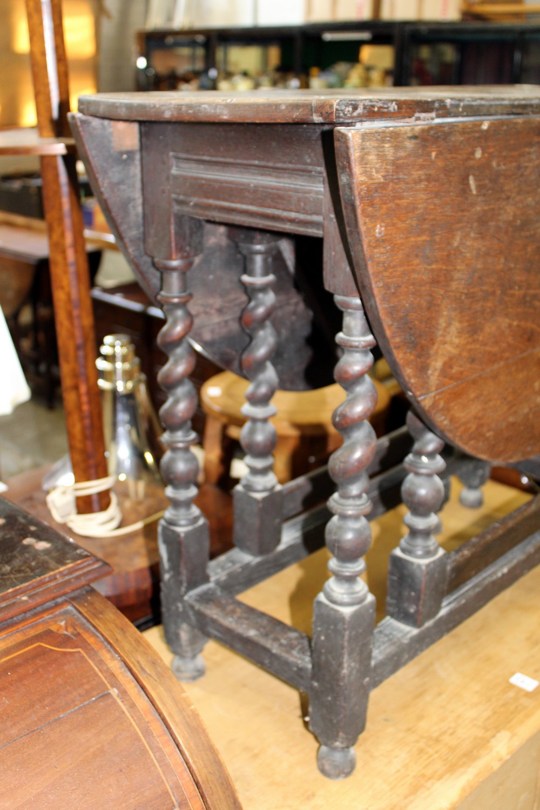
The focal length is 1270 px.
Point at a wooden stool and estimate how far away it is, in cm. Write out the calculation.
Position in the image: (288, 424)
Endpoints: (204, 431), (384, 419)
Apparent size = sqrt((384 - 204)**2 + (431 - 419)**2) = 180 px
True size ~ 29.3 cm
Distance = focal length * true size / apparent size = 1270 * 29.3 / 180 = 206.7 cm
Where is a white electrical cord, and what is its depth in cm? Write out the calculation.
Position in the image: (93, 518)
Endpoints: (46, 497), (158, 519)
Apparent size = sqrt((158 - 46)**2 + (519 - 497)**2) = 114 px
True size ~ 14.9 cm
Distance = focal length * true size / apparent size = 1270 * 14.9 / 114 = 166.0 cm
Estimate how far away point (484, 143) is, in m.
1.296
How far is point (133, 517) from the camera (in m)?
1.715
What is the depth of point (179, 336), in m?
1.476
